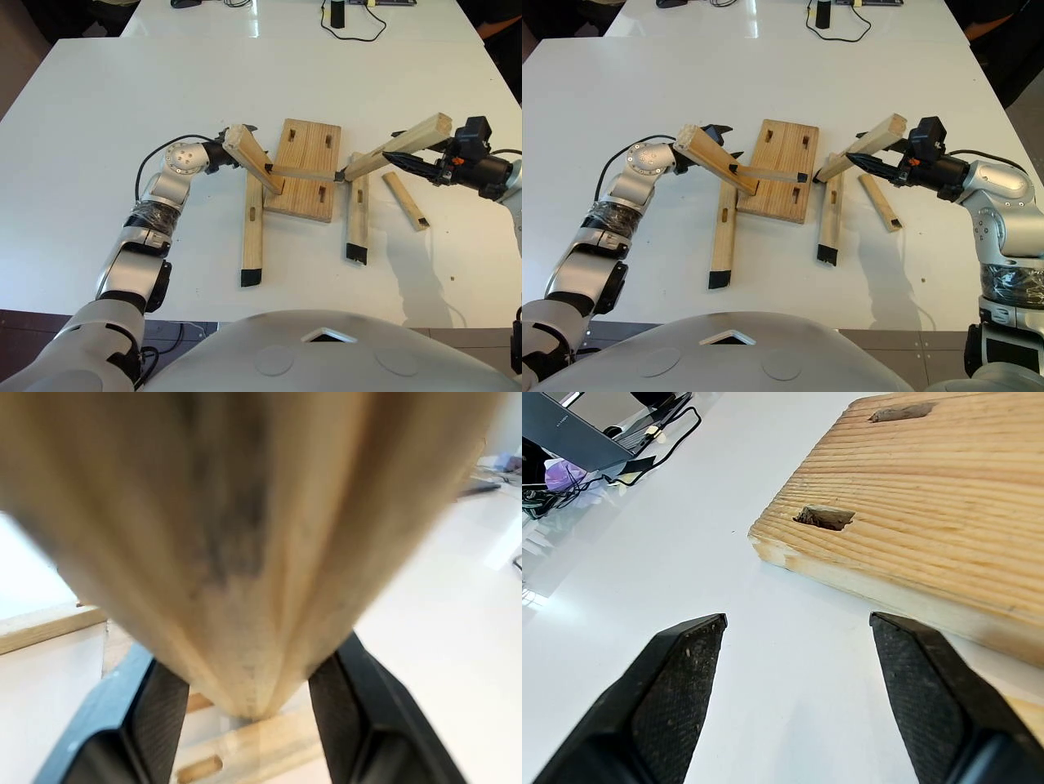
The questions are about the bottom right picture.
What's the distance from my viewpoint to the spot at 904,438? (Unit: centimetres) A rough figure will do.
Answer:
The distance from the camera to the spot at 904,438 is 16 cm.
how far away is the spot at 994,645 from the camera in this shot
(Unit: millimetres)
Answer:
Measured from the camera, the spot at 994,645 is 103 mm away.
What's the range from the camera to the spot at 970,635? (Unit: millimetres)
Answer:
The spot at 970,635 has a depth from the camera of 107 mm.
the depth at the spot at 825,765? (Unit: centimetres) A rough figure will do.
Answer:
From the viewpoint of this photo, the spot at 825,765 is 10 cm away.
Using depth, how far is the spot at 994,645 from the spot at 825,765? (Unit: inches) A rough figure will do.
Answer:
The direct distance between the spot at 994,645 and the spot at 825,765 works out to 3 in.
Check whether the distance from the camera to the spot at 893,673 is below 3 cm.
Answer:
no
